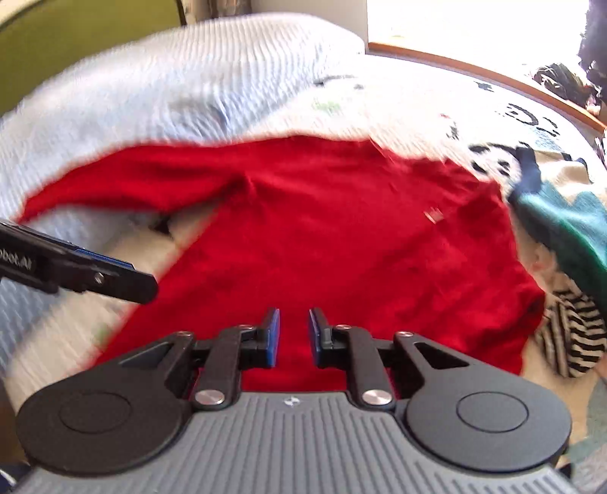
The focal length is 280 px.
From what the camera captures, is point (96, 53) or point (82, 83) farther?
point (96, 53)

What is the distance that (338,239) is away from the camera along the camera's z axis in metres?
0.291

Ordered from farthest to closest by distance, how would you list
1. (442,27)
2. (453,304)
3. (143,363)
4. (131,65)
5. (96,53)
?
(442,27)
(96,53)
(131,65)
(453,304)
(143,363)

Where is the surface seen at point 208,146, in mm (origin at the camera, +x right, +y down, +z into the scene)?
(-130, -154, 392)

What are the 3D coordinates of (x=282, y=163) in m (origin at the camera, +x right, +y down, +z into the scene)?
(-0.017, -0.120, 0.385)

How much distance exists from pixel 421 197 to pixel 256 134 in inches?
12.86

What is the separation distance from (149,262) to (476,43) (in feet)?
8.018

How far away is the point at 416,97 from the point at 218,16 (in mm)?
1519

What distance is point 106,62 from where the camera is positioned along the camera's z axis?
0.713 m

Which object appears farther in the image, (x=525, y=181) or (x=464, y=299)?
(x=525, y=181)

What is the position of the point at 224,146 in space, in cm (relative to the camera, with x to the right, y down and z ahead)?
(-10.7, -15.7, 40.1)

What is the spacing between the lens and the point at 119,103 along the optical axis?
0.494 metres

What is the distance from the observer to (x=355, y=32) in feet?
4.082

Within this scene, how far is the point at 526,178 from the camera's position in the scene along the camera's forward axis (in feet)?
1.055

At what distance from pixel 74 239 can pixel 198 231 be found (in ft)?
0.579

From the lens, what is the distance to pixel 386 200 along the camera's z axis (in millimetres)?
324

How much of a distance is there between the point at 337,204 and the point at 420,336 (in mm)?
257

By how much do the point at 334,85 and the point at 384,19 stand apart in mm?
1502

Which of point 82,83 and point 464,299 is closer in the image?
point 464,299

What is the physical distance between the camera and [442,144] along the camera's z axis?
1.380ft

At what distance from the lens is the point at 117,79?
1.856 feet

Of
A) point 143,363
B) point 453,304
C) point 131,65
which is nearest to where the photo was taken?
point 143,363

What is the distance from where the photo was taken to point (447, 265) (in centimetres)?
24.8
